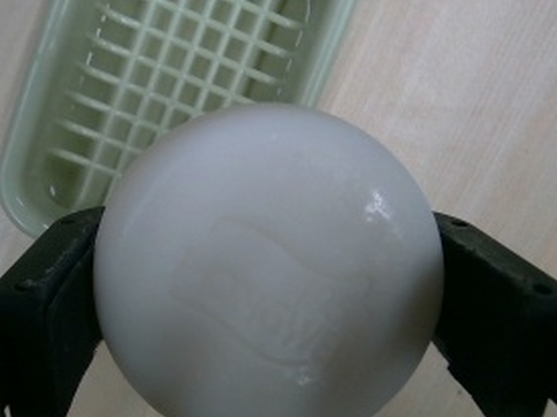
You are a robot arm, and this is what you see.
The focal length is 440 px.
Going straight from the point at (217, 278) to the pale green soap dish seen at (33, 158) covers 9 cm.
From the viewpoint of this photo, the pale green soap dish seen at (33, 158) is 13 cm away.
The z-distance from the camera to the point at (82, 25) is 13 cm.
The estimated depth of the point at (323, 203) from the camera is 7 cm.
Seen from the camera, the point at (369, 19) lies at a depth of 17 cm.
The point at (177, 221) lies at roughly 7 cm from the camera.
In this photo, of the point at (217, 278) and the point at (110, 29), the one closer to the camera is the point at (217, 278).
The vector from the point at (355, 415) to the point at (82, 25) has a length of 13 cm.
